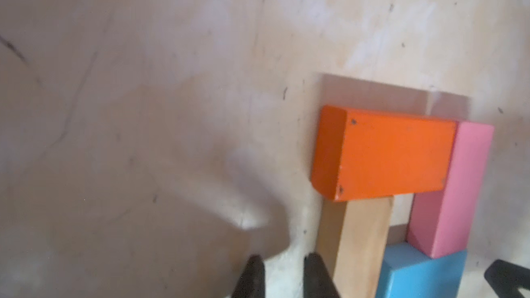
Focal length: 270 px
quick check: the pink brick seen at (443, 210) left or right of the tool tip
Right.

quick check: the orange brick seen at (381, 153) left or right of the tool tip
Right.

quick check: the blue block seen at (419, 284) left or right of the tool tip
Right.

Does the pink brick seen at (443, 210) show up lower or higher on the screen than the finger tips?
Higher.

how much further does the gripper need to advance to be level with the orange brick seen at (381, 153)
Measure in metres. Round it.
0.02 metres forward.

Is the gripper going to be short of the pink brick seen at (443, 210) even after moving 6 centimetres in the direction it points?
no

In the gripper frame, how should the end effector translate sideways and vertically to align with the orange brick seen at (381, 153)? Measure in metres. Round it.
0.04 metres right, 0.03 metres up.

